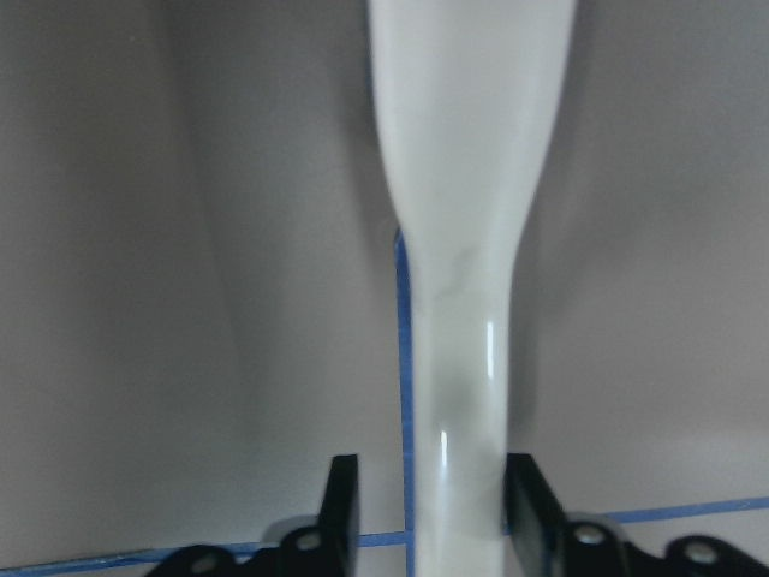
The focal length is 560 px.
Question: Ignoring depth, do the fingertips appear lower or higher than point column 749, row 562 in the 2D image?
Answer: higher

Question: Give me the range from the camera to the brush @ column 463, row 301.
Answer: roughly 17 cm

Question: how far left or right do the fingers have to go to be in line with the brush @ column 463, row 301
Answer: right: 1 cm

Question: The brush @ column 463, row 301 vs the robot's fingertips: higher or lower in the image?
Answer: higher

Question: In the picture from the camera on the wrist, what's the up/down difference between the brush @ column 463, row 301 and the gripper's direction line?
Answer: up: 5 cm

